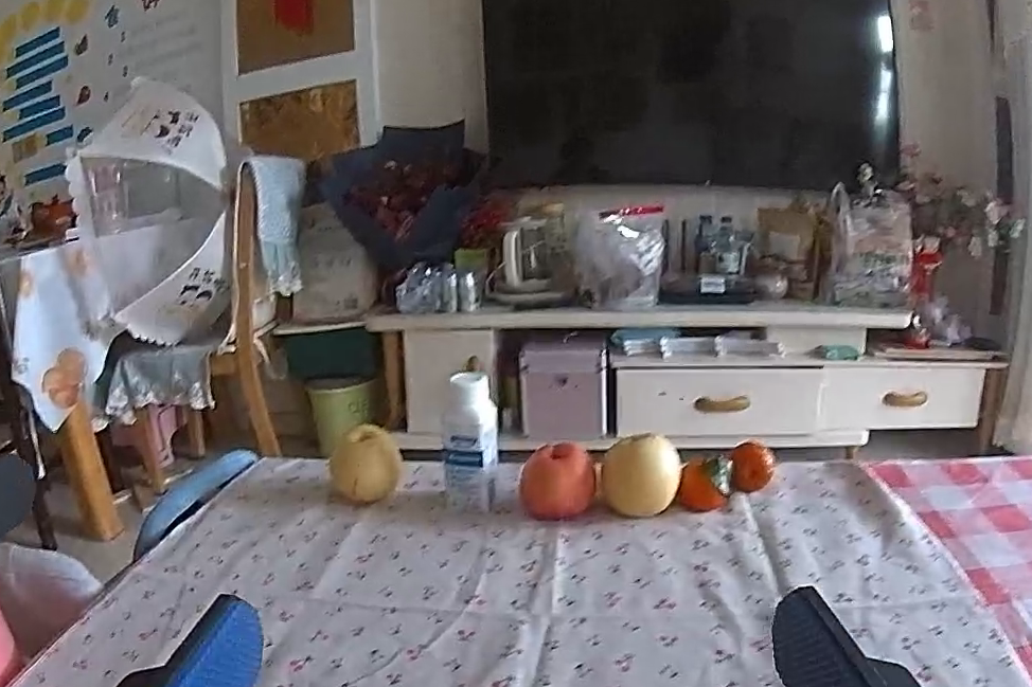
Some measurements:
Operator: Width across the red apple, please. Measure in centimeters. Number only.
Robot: 7.2
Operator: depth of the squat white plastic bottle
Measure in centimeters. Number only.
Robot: 62.3
